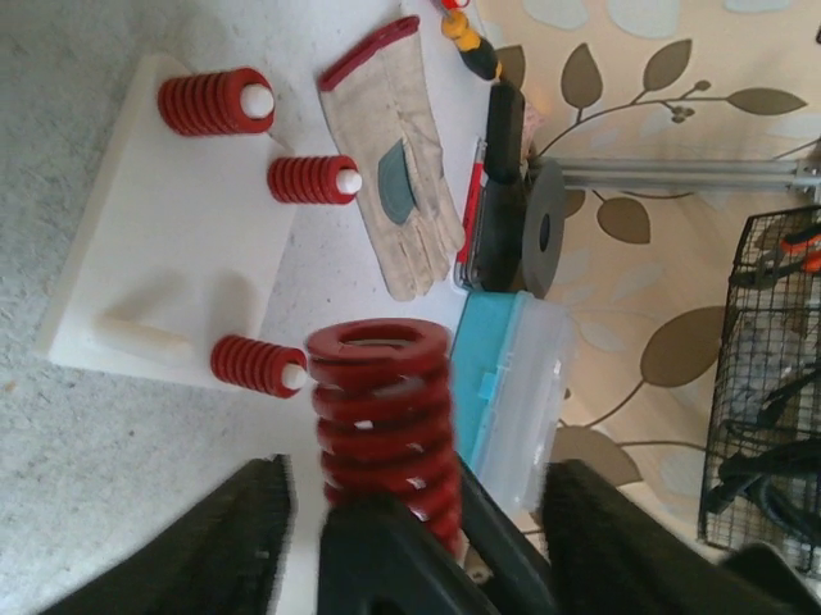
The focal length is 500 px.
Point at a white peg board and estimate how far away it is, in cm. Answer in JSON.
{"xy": [167, 229], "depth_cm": 26.3}
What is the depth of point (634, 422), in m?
0.69
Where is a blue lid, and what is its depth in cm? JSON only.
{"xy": [481, 344], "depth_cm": 63.6}
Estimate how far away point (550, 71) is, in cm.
67.0
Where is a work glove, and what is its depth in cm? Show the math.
Position in the image: (398, 167)
Edges: (365, 40), (419, 294)
Apparent span = sqrt((419 - 365)**2 + (294 - 40)**2) = 260 px
True span ~ 23.7 cm
Distance = focal length * true span / apparent span = 500 * 23.7 / 260 = 45.6 cm
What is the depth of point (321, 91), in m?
0.36
